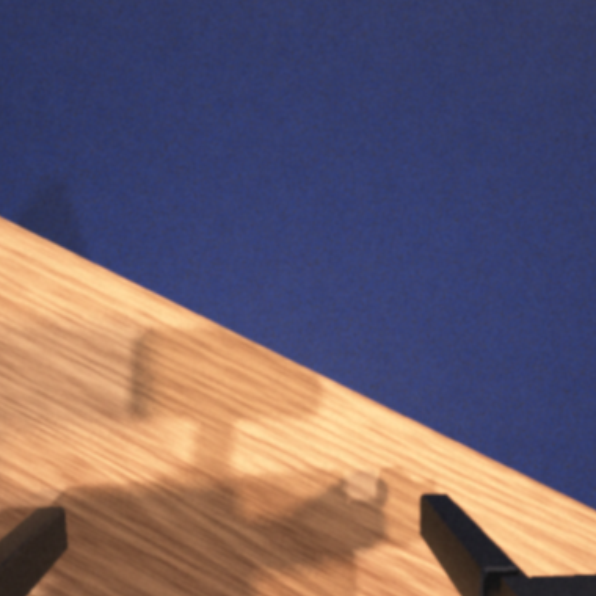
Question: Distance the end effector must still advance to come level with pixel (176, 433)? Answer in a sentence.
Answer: Only counting the approach direction, pixel (176, 433) is forward of the fingertip plane by 0.03 meters.

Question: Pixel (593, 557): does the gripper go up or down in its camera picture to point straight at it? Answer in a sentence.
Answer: As shown by the wrist cam, the gripper reaches pixel (593, 557) in aim by moving down.

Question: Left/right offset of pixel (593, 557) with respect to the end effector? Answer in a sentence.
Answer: The lateral shift required before the jaws line up with pixel (593, 557) is 0.13 meters right.

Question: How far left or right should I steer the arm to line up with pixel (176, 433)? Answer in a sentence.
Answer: The horizontal offset in the image from the tool tip to pixel (176, 433) is 0.03 meters left.

